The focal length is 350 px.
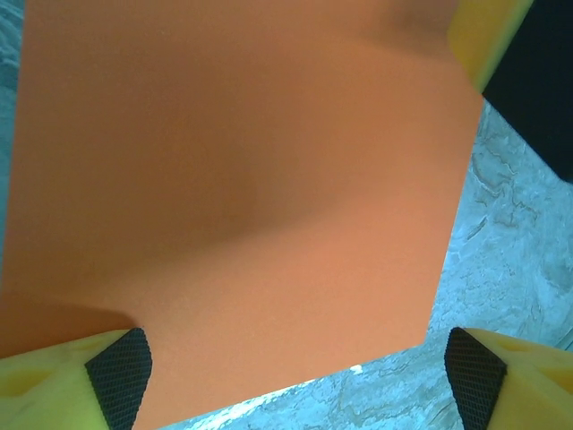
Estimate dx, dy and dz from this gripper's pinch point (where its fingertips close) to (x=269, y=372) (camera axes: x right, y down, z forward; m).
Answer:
(-0.009, 0.022, 0.034)

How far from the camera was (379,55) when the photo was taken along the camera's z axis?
12.7 centimetres

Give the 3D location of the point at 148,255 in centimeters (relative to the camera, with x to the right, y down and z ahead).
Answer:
(-3.7, 1.0, 9.0)

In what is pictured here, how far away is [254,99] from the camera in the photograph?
10.0 cm

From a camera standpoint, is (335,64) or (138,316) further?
(335,64)

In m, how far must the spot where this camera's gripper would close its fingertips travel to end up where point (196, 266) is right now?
0.035

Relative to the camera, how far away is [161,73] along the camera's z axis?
0.271ft

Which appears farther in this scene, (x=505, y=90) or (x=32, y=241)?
(x=505, y=90)

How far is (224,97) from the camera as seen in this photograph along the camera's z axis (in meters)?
0.094

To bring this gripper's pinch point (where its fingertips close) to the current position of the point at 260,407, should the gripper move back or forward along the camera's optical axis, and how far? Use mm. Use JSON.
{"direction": "forward", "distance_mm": 35}

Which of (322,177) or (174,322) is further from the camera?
(322,177)

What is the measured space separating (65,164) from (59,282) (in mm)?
27

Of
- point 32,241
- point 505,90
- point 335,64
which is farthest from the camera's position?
point 335,64

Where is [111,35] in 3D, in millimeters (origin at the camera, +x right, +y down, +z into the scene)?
(-39, -39, 75)

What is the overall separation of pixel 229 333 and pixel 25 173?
7.1 cm

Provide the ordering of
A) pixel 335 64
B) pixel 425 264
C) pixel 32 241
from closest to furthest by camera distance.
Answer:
pixel 32 241 → pixel 335 64 → pixel 425 264

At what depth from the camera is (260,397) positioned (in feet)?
0.418

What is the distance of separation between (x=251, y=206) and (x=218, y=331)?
0.132 feet

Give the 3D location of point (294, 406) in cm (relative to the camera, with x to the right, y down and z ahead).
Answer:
(0.1, 7.7, 14.0)

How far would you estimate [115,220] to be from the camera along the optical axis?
83mm

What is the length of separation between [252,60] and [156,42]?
2.6 cm

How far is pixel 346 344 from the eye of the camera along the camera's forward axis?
0.504ft

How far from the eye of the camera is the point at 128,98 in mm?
80

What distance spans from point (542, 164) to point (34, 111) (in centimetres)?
30.6

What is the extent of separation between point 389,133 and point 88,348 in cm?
12.3

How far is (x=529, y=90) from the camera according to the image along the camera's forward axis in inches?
3.56

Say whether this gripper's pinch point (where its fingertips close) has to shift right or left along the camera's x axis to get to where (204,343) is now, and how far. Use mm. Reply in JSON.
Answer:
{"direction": "left", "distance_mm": 28}
